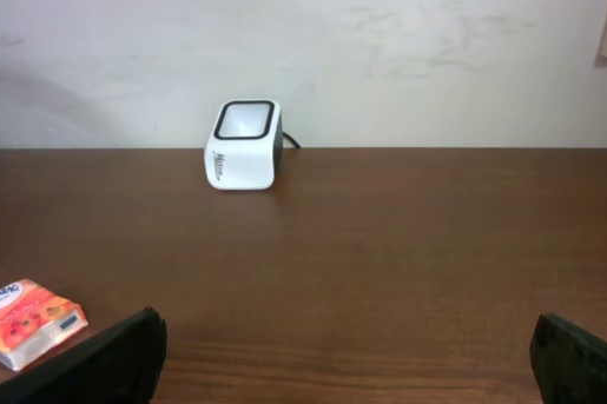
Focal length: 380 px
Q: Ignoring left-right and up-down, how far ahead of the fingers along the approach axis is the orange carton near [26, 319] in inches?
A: 5.8
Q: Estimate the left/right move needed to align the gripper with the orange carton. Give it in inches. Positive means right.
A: -9.6
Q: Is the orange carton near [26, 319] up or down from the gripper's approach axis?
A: down
